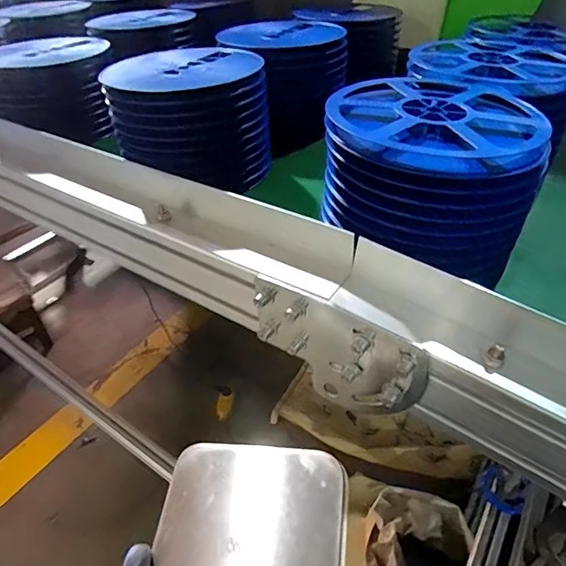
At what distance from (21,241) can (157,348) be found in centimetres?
85.0

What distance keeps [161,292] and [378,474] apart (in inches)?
45.76

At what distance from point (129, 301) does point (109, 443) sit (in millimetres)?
693

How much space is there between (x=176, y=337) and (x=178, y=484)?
1.588 meters

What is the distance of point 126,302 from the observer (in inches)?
80.19

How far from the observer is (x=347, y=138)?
0.354m

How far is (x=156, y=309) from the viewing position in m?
2.036

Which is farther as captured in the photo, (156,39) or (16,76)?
(156,39)

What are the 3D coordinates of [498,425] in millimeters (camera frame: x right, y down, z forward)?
(182, 121, 384)

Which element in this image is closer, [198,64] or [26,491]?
[198,64]

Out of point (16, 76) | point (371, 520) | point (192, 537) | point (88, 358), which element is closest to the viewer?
point (192, 537)

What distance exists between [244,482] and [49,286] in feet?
6.900

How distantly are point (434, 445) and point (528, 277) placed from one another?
125.5 centimetres

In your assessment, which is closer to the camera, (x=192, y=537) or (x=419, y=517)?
(x=192, y=537)

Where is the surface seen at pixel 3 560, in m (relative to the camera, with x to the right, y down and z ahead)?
(-0.828, 0.824, 1.343)

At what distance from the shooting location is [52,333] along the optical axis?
196.4cm

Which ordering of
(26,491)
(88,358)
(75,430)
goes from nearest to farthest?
1. (26,491)
2. (75,430)
3. (88,358)

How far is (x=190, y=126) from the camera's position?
1.516 feet

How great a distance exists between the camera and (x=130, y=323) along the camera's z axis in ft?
6.616

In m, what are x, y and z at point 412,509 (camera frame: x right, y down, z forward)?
(0.294, 0.514, 1.030)

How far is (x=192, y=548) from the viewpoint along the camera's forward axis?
34.6cm

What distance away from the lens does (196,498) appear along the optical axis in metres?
0.366

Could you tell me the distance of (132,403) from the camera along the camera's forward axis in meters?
1.671
